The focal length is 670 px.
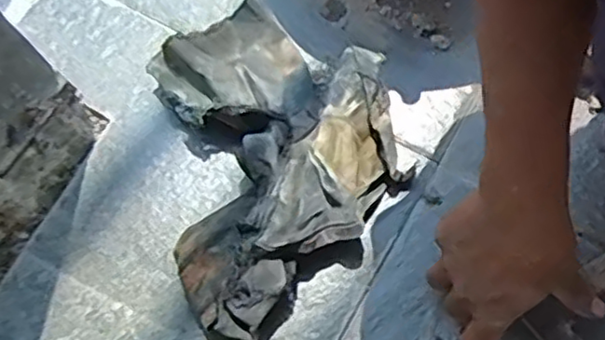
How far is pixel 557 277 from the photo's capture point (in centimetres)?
42.8

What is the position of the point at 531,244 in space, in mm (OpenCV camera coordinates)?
(142, 46, 399)

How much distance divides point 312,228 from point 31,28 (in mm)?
343

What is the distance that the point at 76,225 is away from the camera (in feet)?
1.900

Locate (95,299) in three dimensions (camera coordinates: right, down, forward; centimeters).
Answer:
(-16.3, 10.4, 55.2)

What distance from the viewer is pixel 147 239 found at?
565 millimetres

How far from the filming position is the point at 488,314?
0.436 m

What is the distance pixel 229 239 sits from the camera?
0.533 meters

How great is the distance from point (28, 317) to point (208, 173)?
18.0 centimetres

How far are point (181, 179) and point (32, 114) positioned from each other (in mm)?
122

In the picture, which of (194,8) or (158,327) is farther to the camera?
(194,8)

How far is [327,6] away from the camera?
0.628 metres

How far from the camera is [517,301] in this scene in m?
0.431

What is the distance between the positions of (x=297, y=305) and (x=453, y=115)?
0.214 metres

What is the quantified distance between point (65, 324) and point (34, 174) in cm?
12.2

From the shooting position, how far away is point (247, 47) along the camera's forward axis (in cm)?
61.1

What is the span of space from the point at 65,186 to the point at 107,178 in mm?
37

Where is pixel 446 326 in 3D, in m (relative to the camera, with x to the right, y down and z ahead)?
(0.115, 0.124, 0.515)

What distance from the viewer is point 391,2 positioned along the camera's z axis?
24.49 inches
